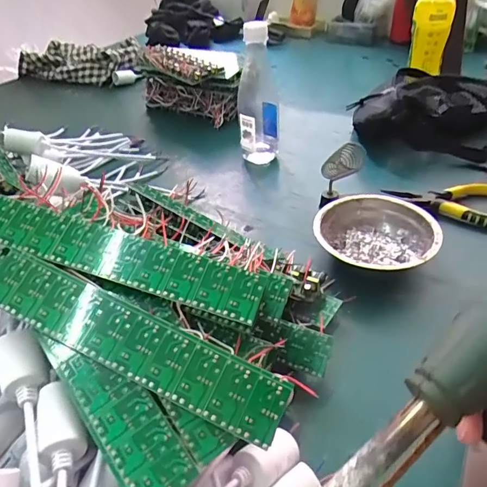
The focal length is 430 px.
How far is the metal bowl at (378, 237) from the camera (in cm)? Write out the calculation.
Edges: (312, 223), (442, 241)
True span ≈ 14.6 cm
Apparent span = √((442 − 312)² + (241 − 223)²) = 131 px
Distance from the camera = focal length × true span / apparent span = 430 × 14.6 / 131 = 47.9 cm
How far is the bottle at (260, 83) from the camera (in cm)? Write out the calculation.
Edges: (257, 20), (257, 165)
True span ≈ 21.6 cm
Apparent span = 165 − 20 = 145 px
Distance from the camera = focal length × true span / apparent span = 430 × 21.6 / 145 = 64.1 cm
